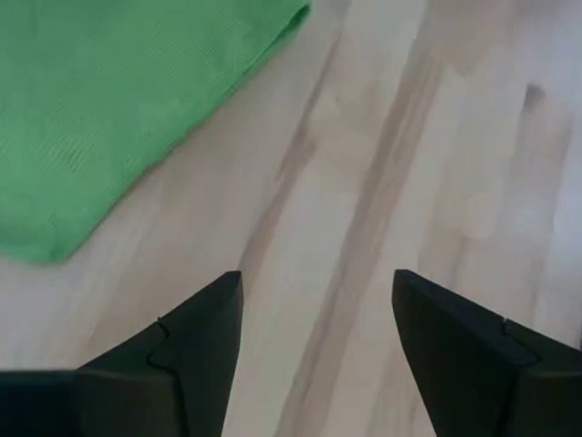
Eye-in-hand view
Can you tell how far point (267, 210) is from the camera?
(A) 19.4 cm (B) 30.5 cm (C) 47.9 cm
(A) 19.4 cm

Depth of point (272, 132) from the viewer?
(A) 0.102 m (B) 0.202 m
(B) 0.202 m

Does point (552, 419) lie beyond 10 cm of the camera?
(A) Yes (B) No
(B) No

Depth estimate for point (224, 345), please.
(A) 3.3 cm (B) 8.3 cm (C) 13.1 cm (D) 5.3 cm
(B) 8.3 cm

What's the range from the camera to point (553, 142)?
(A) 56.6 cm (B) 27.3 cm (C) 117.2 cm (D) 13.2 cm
(B) 27.3 cm

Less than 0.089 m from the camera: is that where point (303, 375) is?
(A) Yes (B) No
(B) No

